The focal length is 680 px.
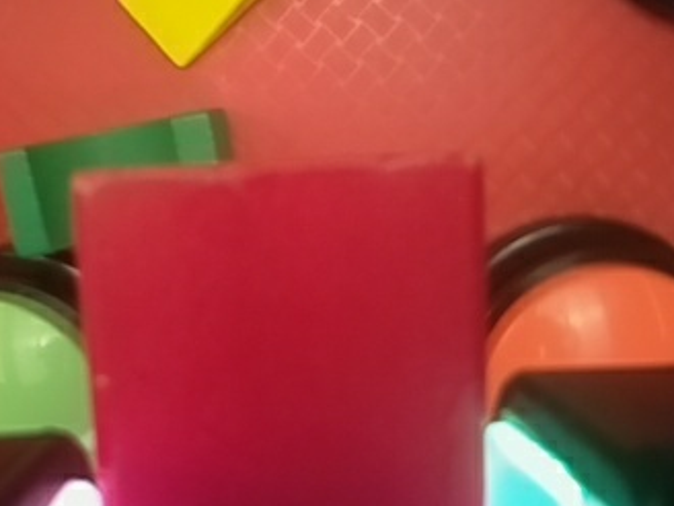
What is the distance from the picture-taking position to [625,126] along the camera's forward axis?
0.203 metres

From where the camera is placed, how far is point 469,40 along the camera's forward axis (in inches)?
7.74

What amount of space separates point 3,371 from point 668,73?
0.689ft

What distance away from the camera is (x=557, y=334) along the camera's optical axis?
7.25 inches

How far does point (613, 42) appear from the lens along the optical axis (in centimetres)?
19.8

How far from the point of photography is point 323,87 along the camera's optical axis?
0.652ft

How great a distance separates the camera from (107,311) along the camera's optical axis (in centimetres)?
6.4

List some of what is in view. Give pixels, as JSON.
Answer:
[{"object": "red block", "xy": [282, 435]}]

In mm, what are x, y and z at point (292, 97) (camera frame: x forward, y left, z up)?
(200, 13, 46)

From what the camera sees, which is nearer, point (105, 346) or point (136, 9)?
point (105, 346)

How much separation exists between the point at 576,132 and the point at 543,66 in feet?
0.072

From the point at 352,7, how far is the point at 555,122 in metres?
0.069

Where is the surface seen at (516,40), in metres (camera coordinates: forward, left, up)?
(0.197, -0.052, 0.062)

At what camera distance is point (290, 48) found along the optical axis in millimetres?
197

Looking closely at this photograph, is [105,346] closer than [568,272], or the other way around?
[105,346]

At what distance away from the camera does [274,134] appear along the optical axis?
0.662ft
